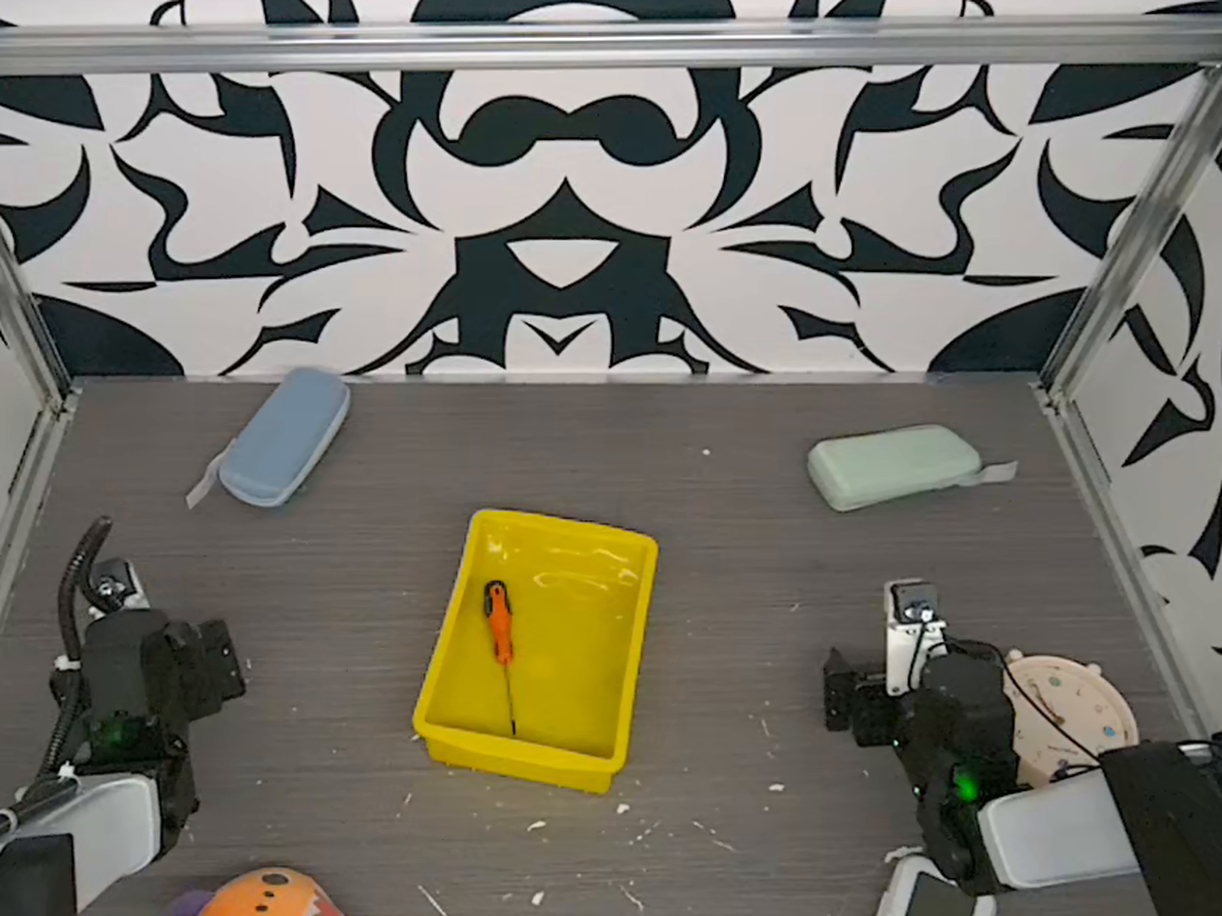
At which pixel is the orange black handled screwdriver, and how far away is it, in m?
(497, 596), 1.021 m
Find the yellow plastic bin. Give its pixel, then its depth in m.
(581, 596), 1.047 m
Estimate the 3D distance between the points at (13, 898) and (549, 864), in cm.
50.9
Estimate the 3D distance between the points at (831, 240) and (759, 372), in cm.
18.9
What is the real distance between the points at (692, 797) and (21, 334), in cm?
87.1
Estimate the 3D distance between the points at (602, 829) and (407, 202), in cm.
64.9
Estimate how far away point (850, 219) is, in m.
1.122
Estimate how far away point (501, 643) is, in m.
0.995
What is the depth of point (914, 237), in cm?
114.2
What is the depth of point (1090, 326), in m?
1.188
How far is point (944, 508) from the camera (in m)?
1.125
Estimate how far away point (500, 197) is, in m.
1.100
